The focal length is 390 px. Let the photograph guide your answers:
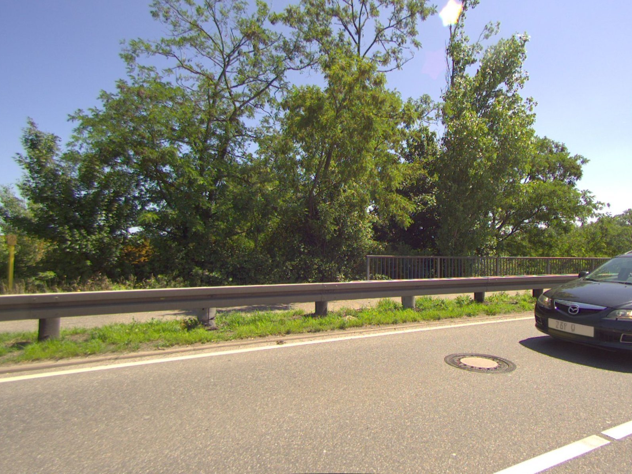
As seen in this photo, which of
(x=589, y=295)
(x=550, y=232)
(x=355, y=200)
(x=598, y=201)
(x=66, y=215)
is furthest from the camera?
(x=550, y=232)

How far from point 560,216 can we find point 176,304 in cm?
1910

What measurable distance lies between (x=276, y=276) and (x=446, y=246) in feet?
18.9

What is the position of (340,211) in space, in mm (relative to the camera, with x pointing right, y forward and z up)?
(753, 11672, 741)

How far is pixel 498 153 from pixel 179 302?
1109 centimetres

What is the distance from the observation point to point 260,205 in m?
10.2

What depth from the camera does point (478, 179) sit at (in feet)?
39.4

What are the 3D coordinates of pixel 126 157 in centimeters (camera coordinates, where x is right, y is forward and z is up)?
(-447, 954, 182)

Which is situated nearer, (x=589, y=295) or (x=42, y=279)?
(x=589, y=295)

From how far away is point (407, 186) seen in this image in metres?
18.3

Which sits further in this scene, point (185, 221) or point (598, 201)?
point (598, 201)

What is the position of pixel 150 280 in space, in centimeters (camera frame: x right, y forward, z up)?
(-369, 893, -93)

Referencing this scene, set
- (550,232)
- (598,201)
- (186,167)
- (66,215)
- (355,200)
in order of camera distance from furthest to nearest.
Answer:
(550,232) → (598,201) → (355,200) → (186,167) → (66,215)

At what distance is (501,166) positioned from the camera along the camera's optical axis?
12640mm

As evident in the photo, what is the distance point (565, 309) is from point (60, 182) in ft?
33.1

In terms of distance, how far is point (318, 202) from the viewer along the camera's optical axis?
11.7 m

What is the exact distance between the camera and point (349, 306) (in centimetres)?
729

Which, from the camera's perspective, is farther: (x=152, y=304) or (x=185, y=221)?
(x=185, y=221)

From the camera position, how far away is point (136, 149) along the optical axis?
9479 mm

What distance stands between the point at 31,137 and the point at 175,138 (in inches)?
120

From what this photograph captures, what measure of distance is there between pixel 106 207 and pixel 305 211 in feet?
16.1

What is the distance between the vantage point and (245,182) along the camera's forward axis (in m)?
11.1

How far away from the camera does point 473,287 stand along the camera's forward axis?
825cm
